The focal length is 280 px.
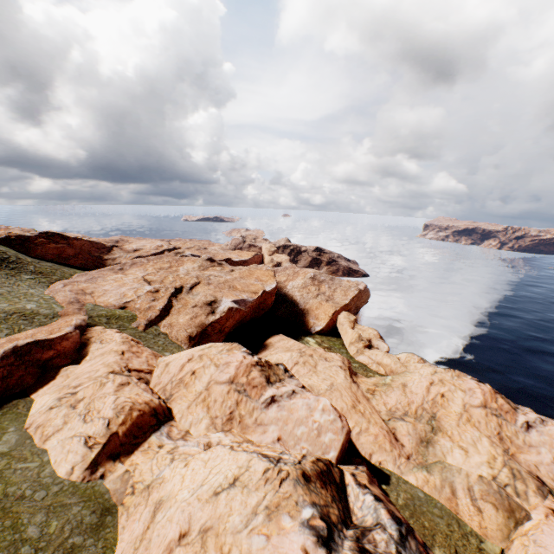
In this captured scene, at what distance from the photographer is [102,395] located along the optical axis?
1997cm

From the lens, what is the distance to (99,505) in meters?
14.4

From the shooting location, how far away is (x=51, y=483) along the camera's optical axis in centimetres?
1489

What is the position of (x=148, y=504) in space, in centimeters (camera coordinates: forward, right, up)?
(1391, -645, -1141)

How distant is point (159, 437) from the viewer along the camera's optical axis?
18.8m

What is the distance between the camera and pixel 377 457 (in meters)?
23.6

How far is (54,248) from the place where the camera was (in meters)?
60.6

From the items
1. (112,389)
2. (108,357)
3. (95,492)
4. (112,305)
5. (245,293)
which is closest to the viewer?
(95,492)

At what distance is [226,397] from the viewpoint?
22.7 m

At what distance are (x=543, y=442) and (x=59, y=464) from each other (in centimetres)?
3866

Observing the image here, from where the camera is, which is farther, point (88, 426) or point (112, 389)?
point (112, 389)

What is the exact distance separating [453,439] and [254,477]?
893 inches

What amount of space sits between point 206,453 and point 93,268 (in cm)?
6592

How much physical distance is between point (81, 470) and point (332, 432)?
53.5 ft

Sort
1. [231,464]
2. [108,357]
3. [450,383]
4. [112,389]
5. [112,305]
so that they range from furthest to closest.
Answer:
[112,305], [450,383], [108,357], [112,389], [231,464]

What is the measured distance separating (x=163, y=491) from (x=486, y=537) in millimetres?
21109

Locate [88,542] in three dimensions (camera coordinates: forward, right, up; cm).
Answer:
(1281, -871, -1227)

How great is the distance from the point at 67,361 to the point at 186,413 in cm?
1424

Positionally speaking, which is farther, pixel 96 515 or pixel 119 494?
pixel 119 494

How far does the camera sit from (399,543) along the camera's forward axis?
10883 mm

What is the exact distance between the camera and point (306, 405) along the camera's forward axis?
22312 millimetres

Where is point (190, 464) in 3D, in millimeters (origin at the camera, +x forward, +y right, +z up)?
(14797, -4647, -10011)
